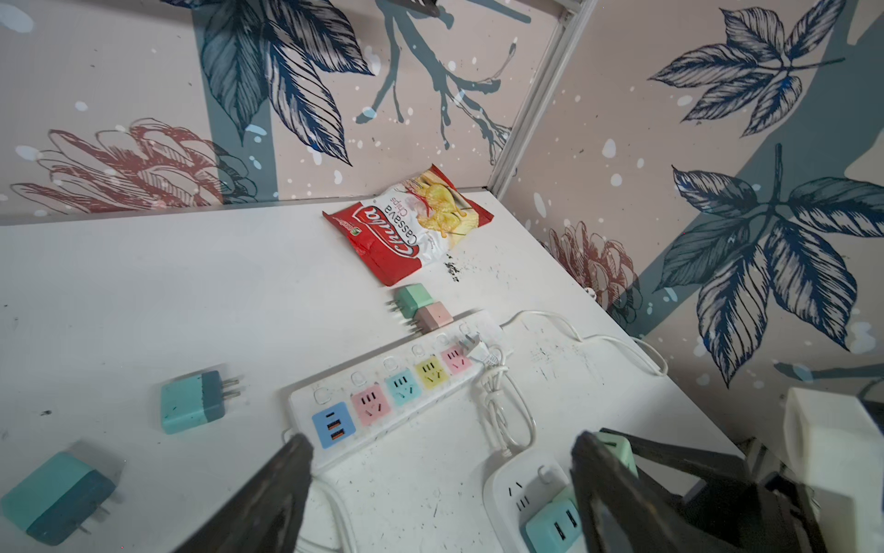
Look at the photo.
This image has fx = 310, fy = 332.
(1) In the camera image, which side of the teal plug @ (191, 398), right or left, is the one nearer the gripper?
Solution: right
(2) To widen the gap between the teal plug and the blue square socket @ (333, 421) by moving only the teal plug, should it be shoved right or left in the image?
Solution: left
